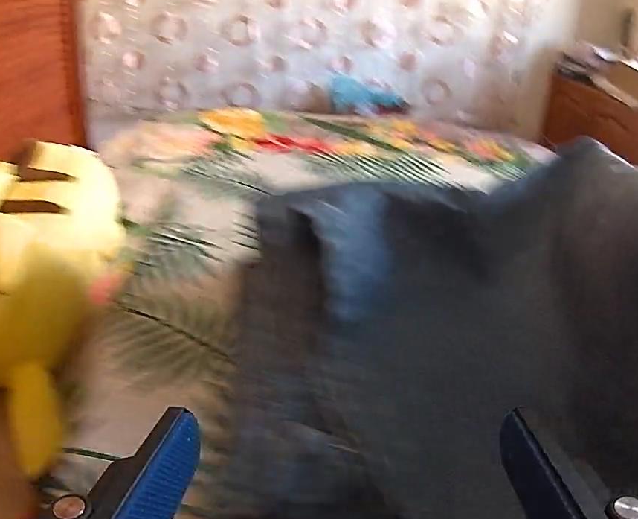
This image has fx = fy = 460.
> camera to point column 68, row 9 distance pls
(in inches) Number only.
35.7
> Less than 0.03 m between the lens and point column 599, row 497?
No.
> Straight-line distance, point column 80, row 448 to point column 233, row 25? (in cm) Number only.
198.5
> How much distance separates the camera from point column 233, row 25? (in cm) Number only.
180.3
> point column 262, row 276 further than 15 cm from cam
Yes.
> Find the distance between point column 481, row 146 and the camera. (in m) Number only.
1.366
